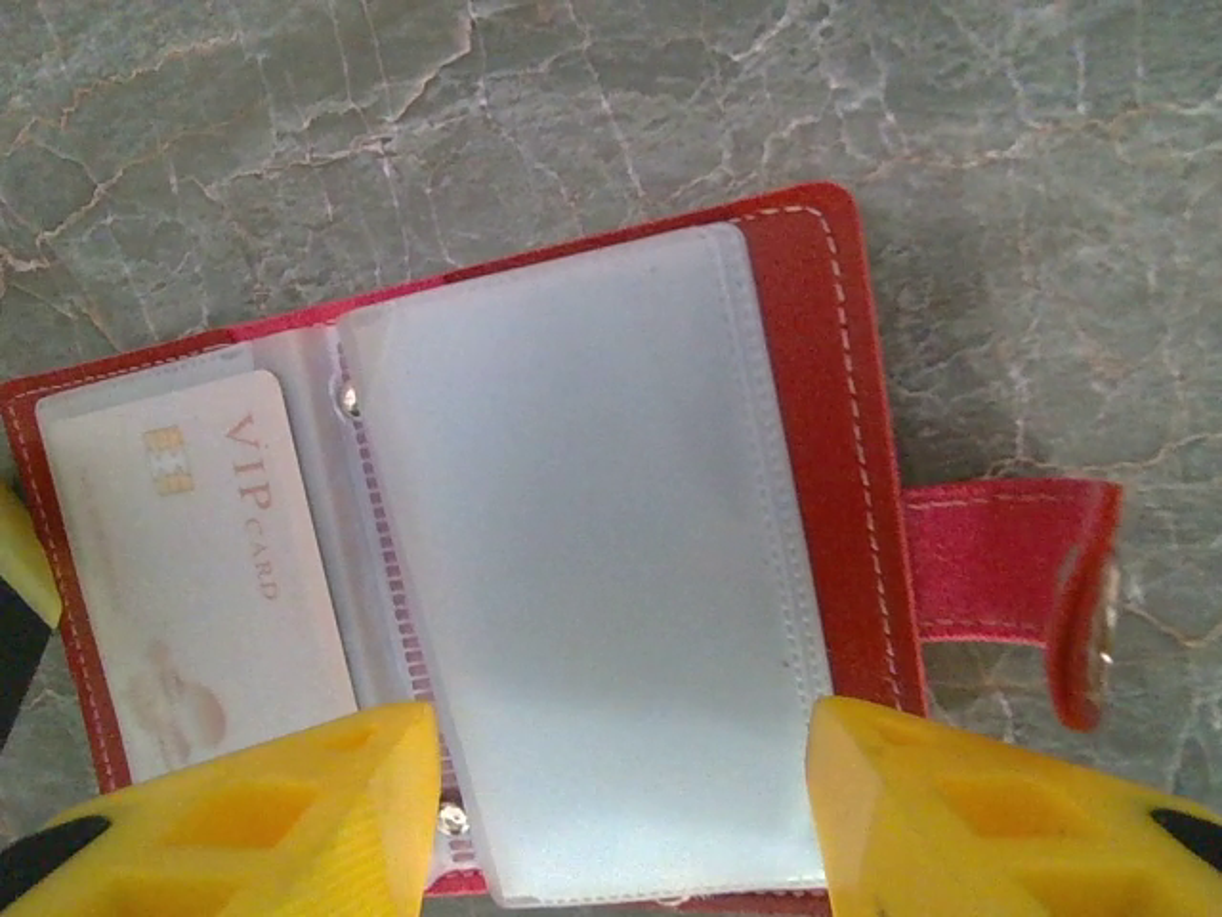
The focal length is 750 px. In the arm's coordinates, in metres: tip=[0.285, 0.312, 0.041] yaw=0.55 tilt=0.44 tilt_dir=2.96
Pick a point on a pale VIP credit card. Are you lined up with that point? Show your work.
Pale VIP credit card: pixel (180, 488)
Where the gripper would land: (650, 689)
Gap right in the image ≈ -0.087 m
Gap up in the image ≈ 0.023 m
Image right, in the arm's axes = (cos(yaw), sin(yaw)) = (cos(0.55), sin(0.55)) = (0.853, 0.523)
Image up, in the arm's axes = (-sin(yaw), cos(yaw)) = (-0.523, 0.853)
Move = gap right * image right + gap up * image up = -0.087 * (0.853, 0.523) + 0.023 * (-0.523, 0.853) = (-0.086, -0.026) m
Target = tip + move = (0.285, 0.312) + (-0.086, -0.026) = (0.199, 0.286) m
Length of the move = sqrt((-0.086)^2 + (-0.026)^2) = 0.090 m
Lined up (within 0.02 m)? 0.090 >= 0.02, so no
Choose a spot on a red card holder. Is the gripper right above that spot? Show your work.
Red card holder: pixel (986, 558)
Where the gripper would land: (650, 689)
Gap right in the image ≈ 0.042 m
Gap up in the image ≈ 0.020 m
Image right, in the arm's axes = (cos(yaw), sin(yaw)) = (cos(0.55), sin(0.55)) = (0.853, 0.523)
Image up, in the arm's axes = (-sin(yaw), cos(yaw)) = (-0.523, 0.853)
Move = gap right * image right + gap up * image up = 0.042 * (0.853, 0.523) + 0.020 * (-0.523, 0.853) = (0.025, 0.039) m
Target = tip + move = (0.285, 0.312) + (0.025, 0.039) = (0.310, 0.351) m
Length of the move = sqrt(0.025^2 + 0.039^2) = 0.046 m
Lined up (within 0.02 m)? 0.046 >= 0.02, so no
